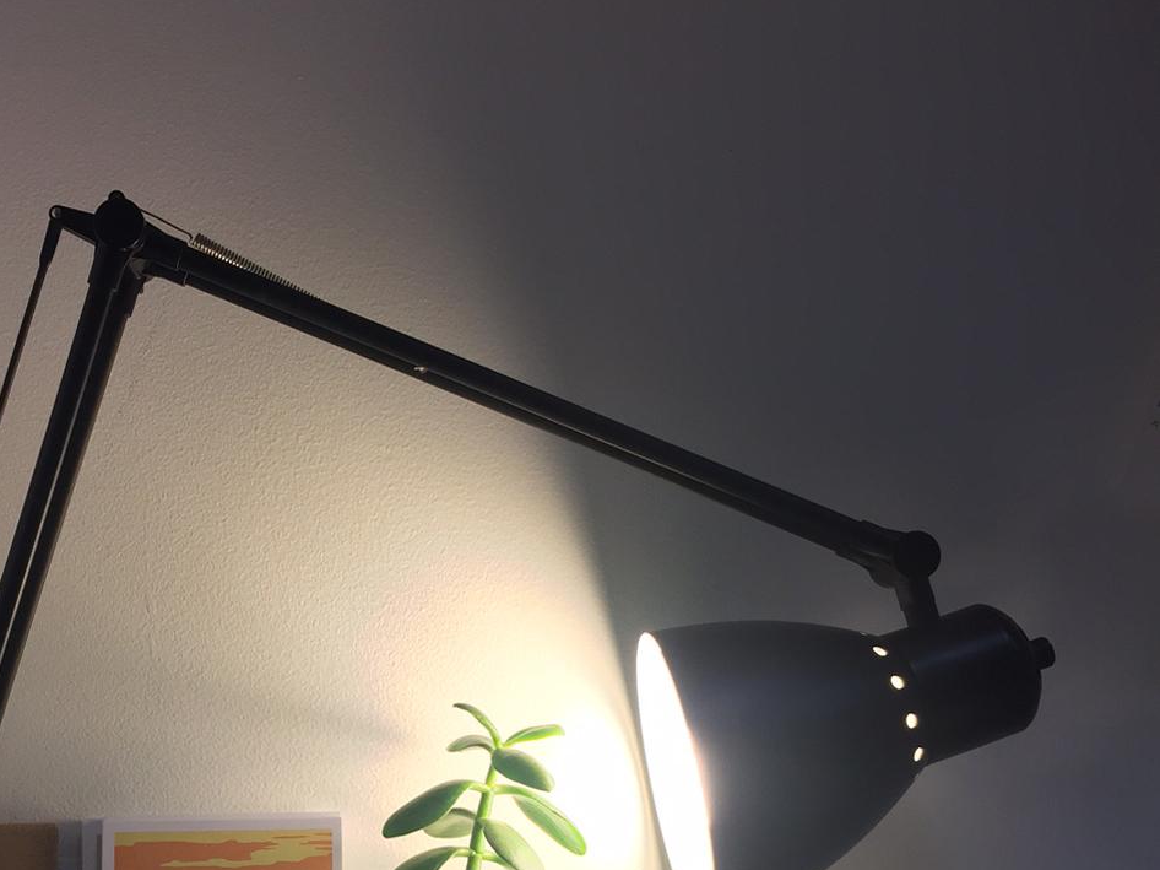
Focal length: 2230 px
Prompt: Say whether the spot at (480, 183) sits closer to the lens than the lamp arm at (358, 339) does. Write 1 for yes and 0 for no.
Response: 0

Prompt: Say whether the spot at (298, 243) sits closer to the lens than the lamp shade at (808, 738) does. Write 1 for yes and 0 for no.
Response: 0

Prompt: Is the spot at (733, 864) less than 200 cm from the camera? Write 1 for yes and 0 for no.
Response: 1

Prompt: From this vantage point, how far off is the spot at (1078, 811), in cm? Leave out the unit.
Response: 105.1

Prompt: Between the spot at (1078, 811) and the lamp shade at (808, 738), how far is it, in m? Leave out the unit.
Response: 0.250

